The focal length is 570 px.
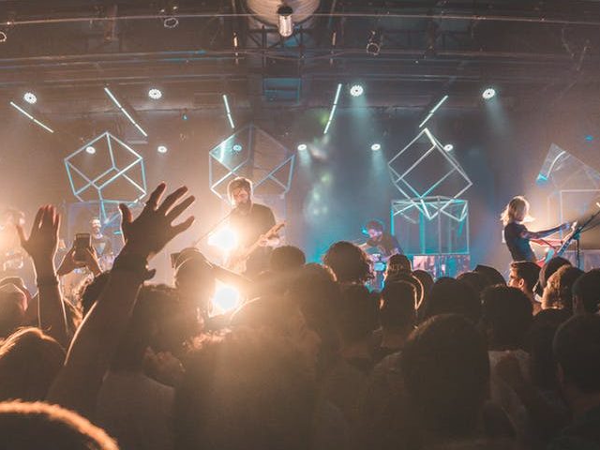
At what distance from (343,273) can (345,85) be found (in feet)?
31.7

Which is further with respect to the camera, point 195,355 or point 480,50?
point 480,50

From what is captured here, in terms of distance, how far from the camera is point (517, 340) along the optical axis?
2940 millimetres

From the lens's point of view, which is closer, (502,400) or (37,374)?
(37,374)

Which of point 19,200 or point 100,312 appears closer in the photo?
point 100,312

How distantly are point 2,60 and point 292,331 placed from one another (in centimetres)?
960

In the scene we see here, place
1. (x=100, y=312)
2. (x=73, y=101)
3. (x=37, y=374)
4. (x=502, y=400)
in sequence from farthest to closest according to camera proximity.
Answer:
1. (x=73, y=101)
2. (x=502, y=400)
3. (x=37, y=374)
4. (x=100, y=312)

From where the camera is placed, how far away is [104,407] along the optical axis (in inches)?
74.6

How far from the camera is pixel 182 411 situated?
1.51m

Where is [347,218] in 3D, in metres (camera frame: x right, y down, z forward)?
(1.37, -0.18, 16.52)

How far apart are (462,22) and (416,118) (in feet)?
16.0

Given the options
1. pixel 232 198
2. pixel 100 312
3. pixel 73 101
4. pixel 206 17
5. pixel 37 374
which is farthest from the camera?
pixel 73 101

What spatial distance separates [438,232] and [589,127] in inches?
186

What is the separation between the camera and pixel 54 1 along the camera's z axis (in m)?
9.45

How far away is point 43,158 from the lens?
1604 centimetres

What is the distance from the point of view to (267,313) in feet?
6.34

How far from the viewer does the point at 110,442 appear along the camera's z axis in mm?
853

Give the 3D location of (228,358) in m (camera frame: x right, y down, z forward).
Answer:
(-0.19, 0.35, 1.49)

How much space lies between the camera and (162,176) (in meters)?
16.5

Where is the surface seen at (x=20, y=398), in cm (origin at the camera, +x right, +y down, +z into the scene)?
(-94, 58, 186)

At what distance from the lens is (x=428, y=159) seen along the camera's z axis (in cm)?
1621

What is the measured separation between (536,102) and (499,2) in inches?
182

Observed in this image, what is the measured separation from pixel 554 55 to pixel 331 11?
13.4ft
